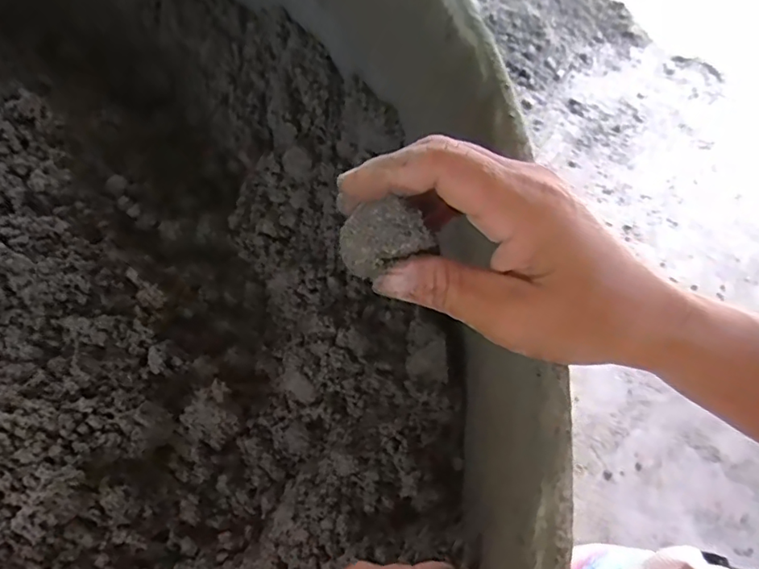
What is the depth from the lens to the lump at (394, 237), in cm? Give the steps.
Edge pixels: (339, 253), (422, 216)
True size across the view ≈ 3.6 cm
Size in the image = √((422 − 339)² + (253 − 216)²) = 91 px
Focal length ≈ 550 px
Distance from the camera = focal length × true size ÷ size in the image = 550 × 3.6 ÷ 91 = 21.8 cm
